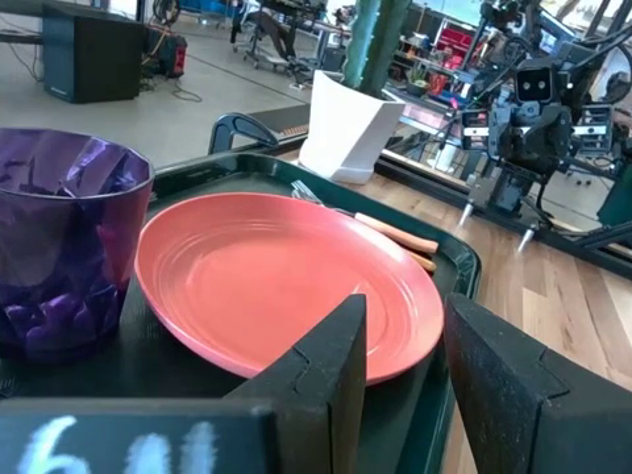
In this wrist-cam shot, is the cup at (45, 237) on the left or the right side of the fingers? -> Confirmed: left.
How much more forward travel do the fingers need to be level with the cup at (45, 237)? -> The cup at (45, 237) is 3.5 in ahead.
